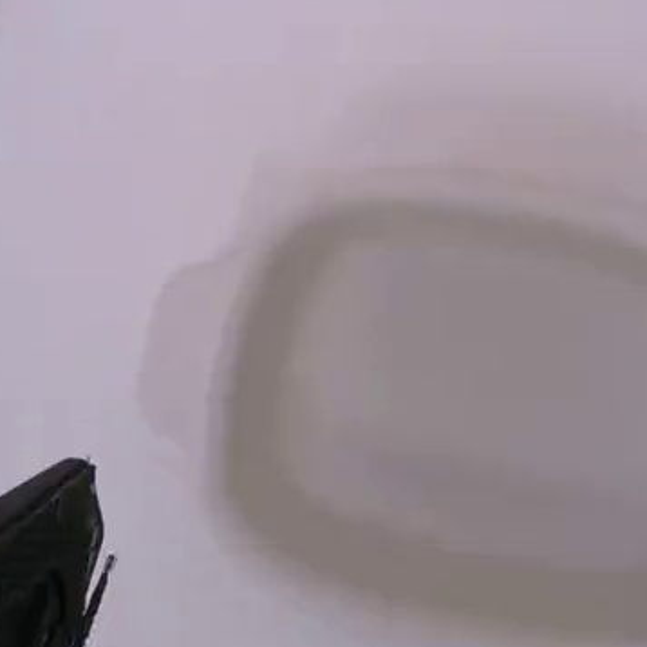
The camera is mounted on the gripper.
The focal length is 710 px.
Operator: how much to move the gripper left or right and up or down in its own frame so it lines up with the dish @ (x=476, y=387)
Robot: The alignment correction needed for the dish @ (x=476, y=387) in the gripper's own frame is 1.9 cm right and 9.8 cm down.
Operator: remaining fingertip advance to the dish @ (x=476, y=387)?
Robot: In the pointing direction, the distance still to close between the jaws and the dish @ (x=476, y=387) is 14.8 cm.
